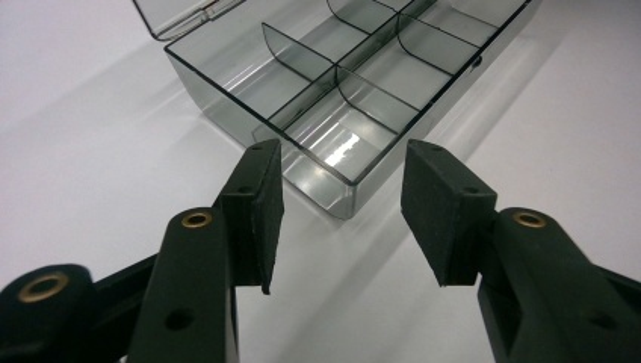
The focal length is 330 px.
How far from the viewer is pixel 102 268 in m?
0.156

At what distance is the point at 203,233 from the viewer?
0.071 m

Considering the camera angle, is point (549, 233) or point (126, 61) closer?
point (549, 233)

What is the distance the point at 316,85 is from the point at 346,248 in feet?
0.293

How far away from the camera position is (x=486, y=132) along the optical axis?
0.601 ft

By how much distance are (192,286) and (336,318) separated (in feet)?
0.314

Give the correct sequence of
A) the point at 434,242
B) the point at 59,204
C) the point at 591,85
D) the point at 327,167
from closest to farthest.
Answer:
the point at 434,242
the point at 327,167
the point at 59,204
the point at 591,85

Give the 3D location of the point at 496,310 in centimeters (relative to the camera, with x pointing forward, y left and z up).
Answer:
(7.3, -3.9, -2.9)

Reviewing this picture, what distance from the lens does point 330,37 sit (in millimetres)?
229

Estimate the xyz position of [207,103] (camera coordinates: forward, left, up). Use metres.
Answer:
(0.176, 0.061, 0.042)

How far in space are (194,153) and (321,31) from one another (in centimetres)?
12.5

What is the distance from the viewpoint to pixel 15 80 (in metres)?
0.226

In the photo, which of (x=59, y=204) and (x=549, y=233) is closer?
(x=549, y=233)

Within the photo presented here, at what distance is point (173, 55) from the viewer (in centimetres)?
16.0

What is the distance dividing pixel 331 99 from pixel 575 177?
0.135 m

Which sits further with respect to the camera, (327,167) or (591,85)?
(591,85)

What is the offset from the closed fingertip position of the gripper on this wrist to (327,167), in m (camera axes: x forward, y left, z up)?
(0.017, 0.002, 0.001)

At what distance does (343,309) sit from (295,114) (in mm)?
104

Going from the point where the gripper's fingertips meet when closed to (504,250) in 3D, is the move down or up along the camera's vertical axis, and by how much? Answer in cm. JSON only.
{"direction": "down", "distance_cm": 1.9}

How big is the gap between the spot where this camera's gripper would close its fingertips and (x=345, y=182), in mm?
14

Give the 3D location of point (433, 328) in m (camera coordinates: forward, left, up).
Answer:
(0.135, -0.047, -0.061)

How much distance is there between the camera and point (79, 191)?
178 millimetres

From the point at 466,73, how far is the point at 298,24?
125mm

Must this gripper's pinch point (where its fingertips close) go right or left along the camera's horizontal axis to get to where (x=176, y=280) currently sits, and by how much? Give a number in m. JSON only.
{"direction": "left", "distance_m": 0.031}

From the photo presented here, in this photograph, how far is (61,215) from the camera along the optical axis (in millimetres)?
171

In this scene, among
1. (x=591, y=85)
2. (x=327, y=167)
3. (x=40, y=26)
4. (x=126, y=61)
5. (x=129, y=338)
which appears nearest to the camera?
(x=129, y=338)

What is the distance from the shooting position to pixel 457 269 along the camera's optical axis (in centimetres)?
8.3
